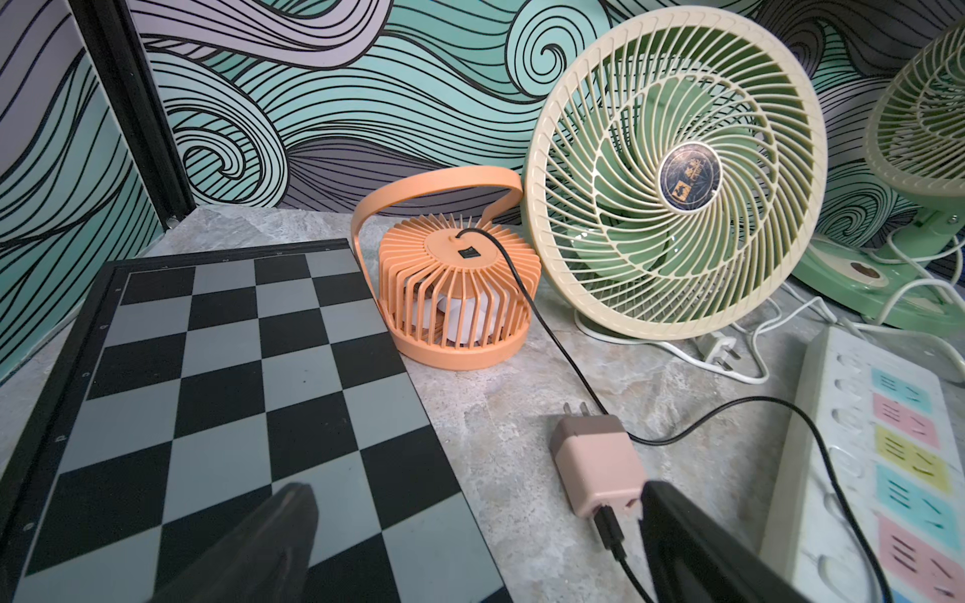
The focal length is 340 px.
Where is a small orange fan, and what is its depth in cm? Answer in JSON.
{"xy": [454, 308], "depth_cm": 22.6}
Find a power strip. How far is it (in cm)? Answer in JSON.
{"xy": [872, 400], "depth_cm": 24.6}
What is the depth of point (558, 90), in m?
0.25
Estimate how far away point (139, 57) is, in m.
0.34
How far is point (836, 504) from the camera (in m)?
0.18
